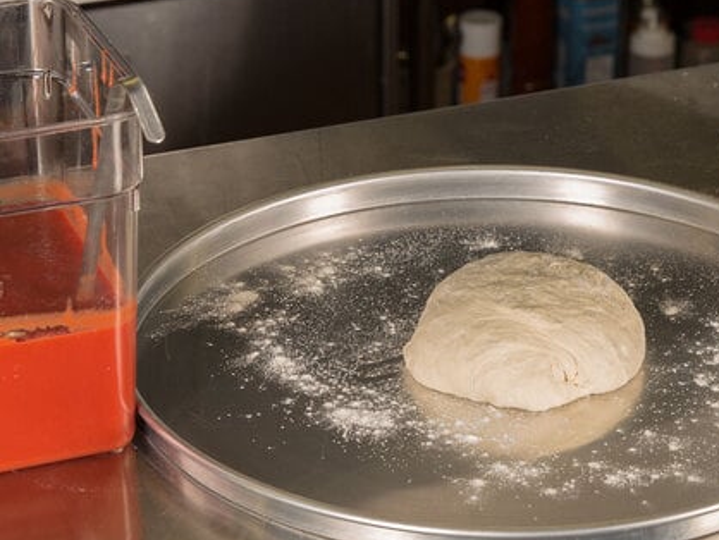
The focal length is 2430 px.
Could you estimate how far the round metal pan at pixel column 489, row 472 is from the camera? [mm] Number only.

1226

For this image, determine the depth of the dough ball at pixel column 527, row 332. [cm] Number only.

130.3

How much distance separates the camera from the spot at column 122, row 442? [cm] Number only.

124.7

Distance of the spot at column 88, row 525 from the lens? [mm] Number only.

1201

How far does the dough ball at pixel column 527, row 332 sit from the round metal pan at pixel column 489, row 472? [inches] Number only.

4.2

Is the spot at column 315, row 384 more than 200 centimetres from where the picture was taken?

No

